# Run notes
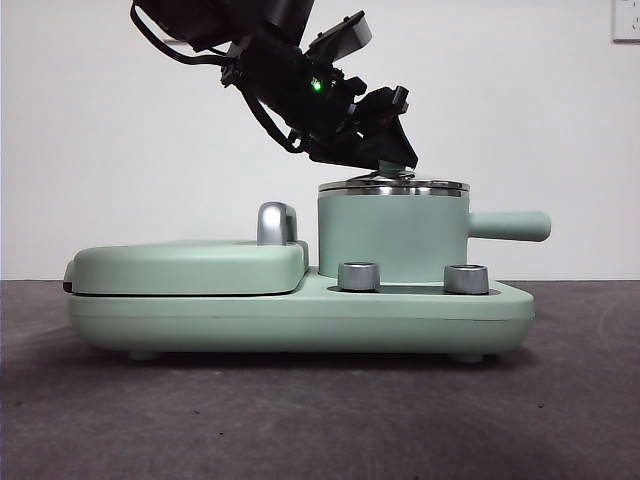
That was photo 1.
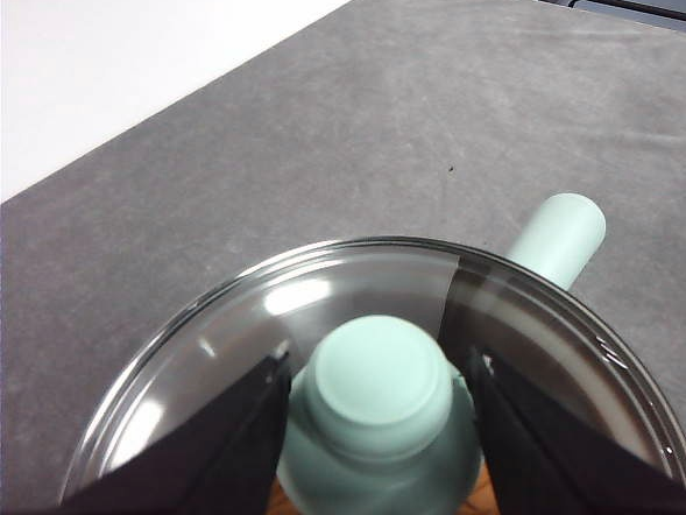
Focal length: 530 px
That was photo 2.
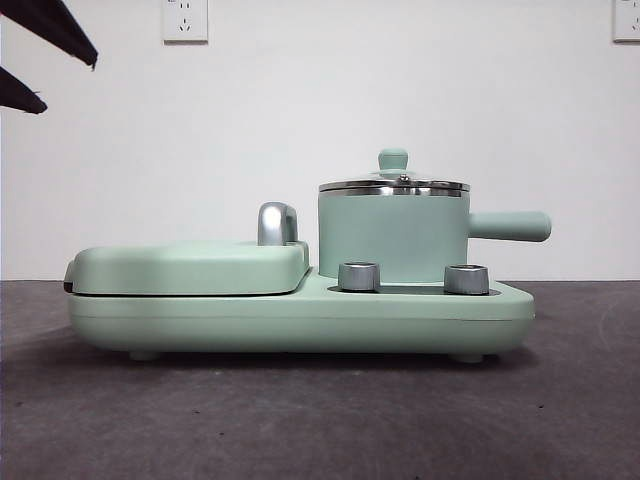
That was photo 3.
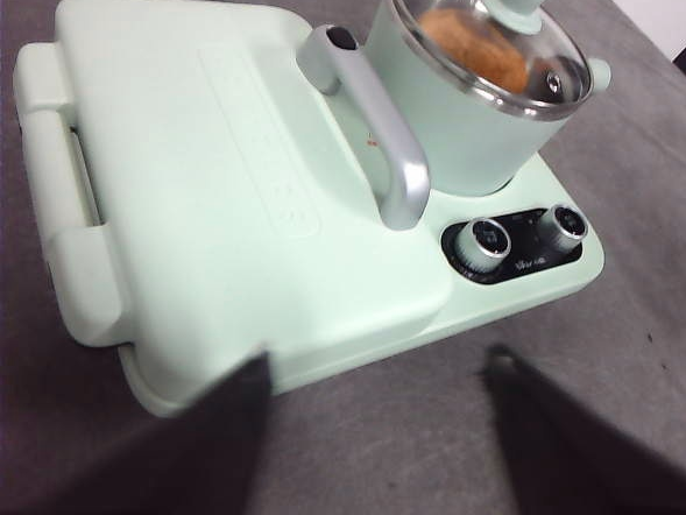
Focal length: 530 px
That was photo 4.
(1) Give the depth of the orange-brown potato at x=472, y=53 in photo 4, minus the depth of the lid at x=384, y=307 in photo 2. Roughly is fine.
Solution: 18 cm
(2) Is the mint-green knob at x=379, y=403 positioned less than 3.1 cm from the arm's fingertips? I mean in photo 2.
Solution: yep
